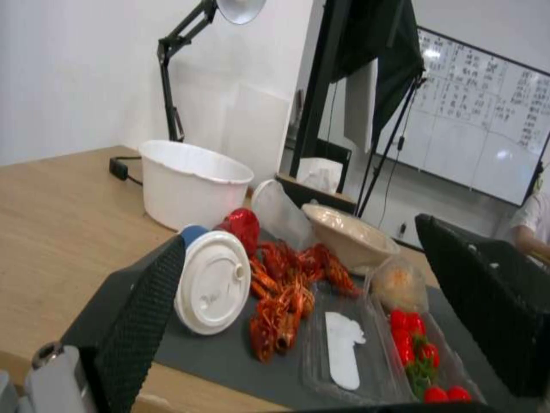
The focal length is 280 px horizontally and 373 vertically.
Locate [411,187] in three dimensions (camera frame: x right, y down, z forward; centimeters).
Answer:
(142.4, -18.8, 294.3)

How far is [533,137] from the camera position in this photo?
252.9 centimetres

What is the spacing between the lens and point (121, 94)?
2.649 ft

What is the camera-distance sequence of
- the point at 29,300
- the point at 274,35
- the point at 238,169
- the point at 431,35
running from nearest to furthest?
the point at 29,300, the point at 238,169, the point at 274,35, the point at 431,35

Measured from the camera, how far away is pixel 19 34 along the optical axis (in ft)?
2.557

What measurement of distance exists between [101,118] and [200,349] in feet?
2.513

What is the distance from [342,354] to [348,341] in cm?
2.7

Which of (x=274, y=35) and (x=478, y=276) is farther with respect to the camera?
(x=274, y=35)

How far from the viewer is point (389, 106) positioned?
1331mm

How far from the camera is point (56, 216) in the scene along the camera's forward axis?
1.344 feet

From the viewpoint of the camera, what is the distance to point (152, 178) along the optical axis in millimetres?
466

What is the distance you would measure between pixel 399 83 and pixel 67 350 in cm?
150.0

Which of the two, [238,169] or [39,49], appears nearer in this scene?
[238,169]

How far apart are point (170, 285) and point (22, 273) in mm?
309

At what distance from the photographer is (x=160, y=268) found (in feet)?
0.301

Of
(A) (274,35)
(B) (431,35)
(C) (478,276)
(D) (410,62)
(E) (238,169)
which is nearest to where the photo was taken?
(C) (478,276)

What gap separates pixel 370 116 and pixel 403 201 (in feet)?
6.514

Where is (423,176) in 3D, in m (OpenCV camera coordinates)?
(1.535, -0.272, 2.909)

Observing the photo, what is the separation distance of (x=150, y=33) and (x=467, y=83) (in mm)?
2665

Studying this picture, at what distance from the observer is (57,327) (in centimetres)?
25.4

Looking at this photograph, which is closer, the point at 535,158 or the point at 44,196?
the point at 44,196

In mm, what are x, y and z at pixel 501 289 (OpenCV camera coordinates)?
(60, 15, 74)

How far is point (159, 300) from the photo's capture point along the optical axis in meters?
0.092
